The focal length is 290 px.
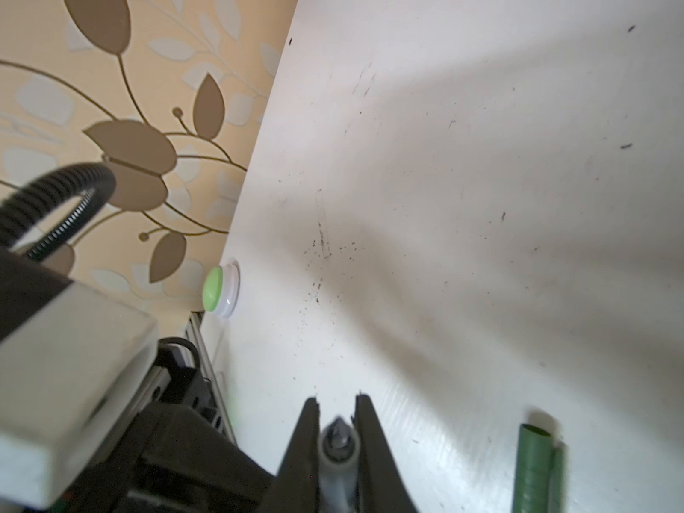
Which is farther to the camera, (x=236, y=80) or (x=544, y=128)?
(x=236, y=80)

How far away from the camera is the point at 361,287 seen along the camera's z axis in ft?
0.830

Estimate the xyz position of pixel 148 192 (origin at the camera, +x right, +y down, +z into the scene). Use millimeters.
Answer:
(-370, -116, 540)

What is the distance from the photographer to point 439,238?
203mm

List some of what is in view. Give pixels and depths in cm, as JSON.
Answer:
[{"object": "table", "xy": [494, 222], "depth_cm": 17.6}, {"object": "green cap", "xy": [534, 461], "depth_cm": 13.3}]

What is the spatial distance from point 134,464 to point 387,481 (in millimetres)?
100

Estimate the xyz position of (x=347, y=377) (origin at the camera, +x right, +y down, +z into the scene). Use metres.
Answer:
(0.005, 0.095, 0.245)

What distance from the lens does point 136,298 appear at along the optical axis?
58.2 cm

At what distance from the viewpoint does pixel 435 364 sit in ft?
0.619

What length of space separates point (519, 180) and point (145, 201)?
0.610 metres

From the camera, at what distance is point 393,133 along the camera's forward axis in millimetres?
259

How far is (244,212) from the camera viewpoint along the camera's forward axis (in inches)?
20.64

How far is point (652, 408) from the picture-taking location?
0.117m

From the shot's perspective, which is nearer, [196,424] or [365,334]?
[196,424]

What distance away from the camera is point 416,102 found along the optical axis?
0.804 ft

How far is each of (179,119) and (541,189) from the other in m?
0.598

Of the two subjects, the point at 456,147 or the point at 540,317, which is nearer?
the point at 540,317

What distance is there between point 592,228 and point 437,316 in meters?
0.092
